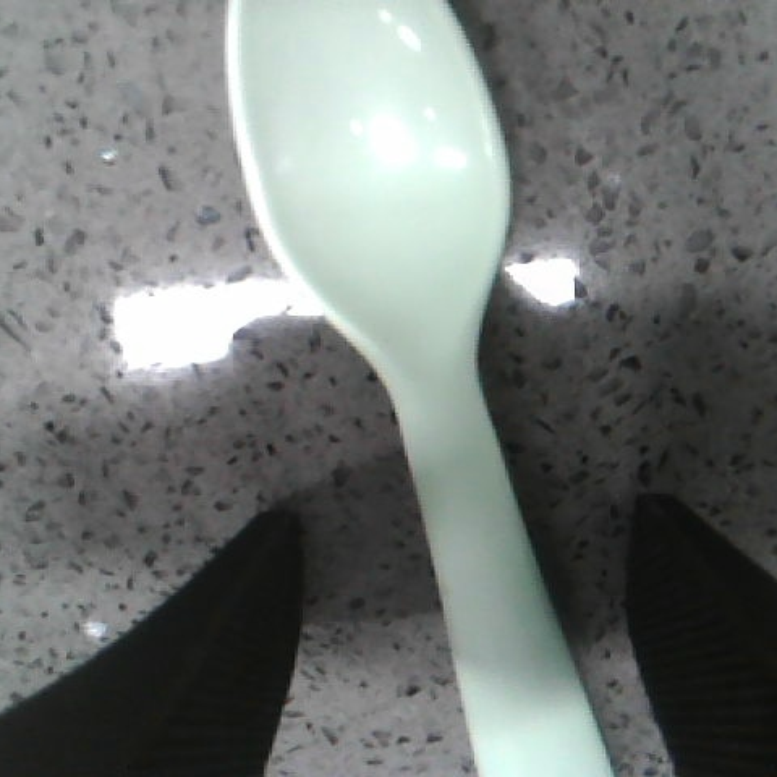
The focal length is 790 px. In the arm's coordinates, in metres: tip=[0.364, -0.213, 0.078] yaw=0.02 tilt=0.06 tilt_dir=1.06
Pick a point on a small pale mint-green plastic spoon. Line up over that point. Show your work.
Small pale mint-green plastic spoon: at (369, 141)
Spot straight below the gripper: (465, 554)
Gap right in the picture ~ -0.013 m
Gap up in the picture ~ 0.060 m
Picture right, in the arm's axes = (cos(yaw), sin(yaw)) = (cos(0.02), sin(0.02)) = (1.000, 0.020)
Picture up, in the arm's axes = (-sin(yaw), cos(yaw)) = (-0.020, 1.000)
Move = gap right * picture right + gap up * picture up = -0.013 * (1.000, 0.020) + 0.060 * (-0.020, 1.000) = (-0.014, 0.060) m
New position = tip + move = (0.364, -0.213) + (-0.014, 0.060) = (0.350, -0.153) m
Distance to move = sqrt((-0.014)**2 + 0.060**2) = 0.062 m
Lined up to begin with (within 0.02 m)? 0.062 >= 0.02, so no
